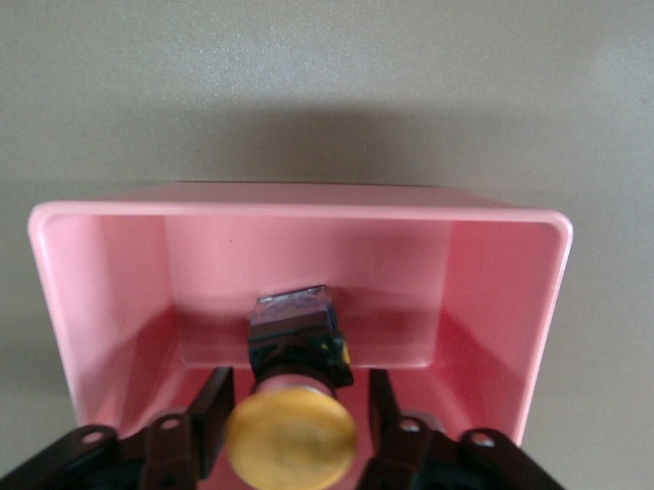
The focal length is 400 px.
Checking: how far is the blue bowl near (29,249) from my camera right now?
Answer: I can't find the blue bowl in this picture.
Point to a pink bin, then give the depth in inches.
Answer: (103,296), 5.1 in
Need to know if the spot at (578,433) is further from the camera than the spot at (610,35). True or false?
Answer: True.
